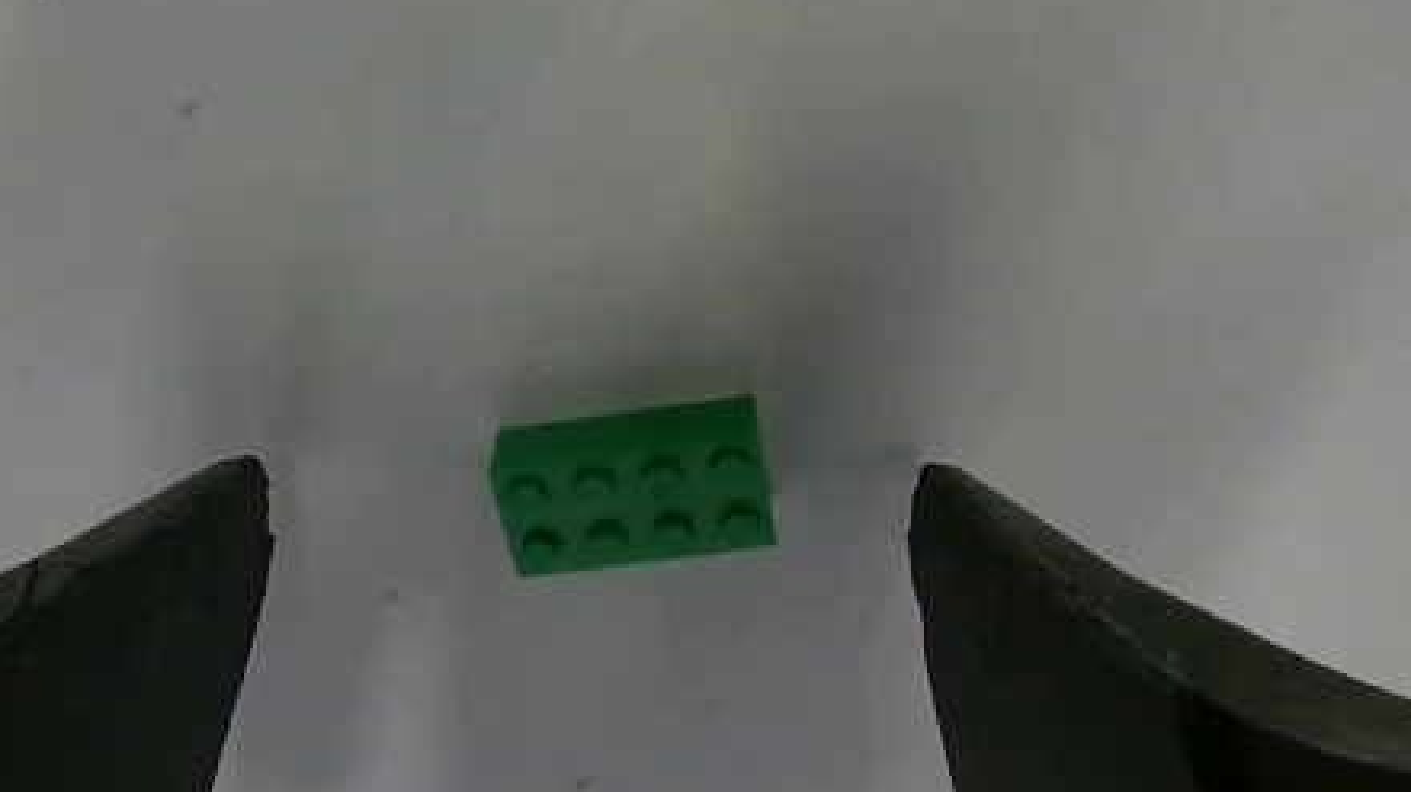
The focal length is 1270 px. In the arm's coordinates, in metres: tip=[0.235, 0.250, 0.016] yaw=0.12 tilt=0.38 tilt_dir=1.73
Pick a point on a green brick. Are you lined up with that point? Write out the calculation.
Green brick: pixel (642, 485)
Where the gripper would land: (582, 489)
Error right in the picture ≈ 0.006 m
Error up in the picture ≈ 0.002 m
Picture right, in the arm's axes = (cos(yaw), sin(yaw)) = (cos(0.12), sin(0.12)) = (0.993, 0.120)
Picture up, in the arm's axes = (-sin(yaw), cos(yaw)) = (-0.120, 0.993)
Move = error right * picture right + error up * picture up = 0.006 * (0.993, 0.120) + 0.002 * (-0.120, 0.993) = (0.006, 0.003) m
Target = tip + move = (0.235, 0.250) + (0.006, 0.003) = (0.241, 0.253) m
Length of the move = sqrt(0.006^2 + 0.003^2) = 0.007 m
Lined up (within 0.02 m)? 0.007 < 0.02, so yes
